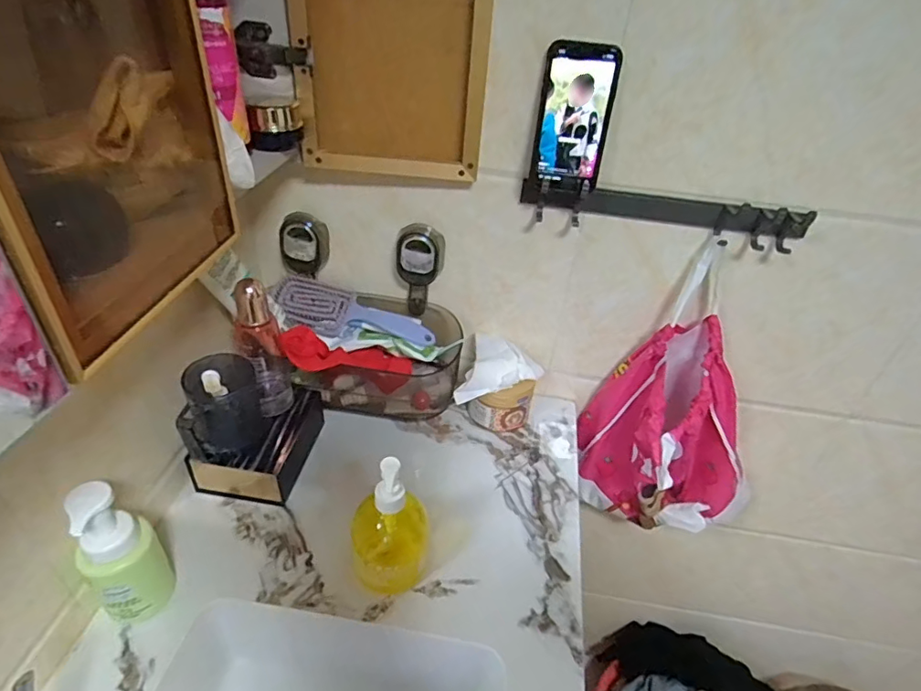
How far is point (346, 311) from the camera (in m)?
0.734
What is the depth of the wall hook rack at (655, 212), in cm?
64.6
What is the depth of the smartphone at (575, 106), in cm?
59.6
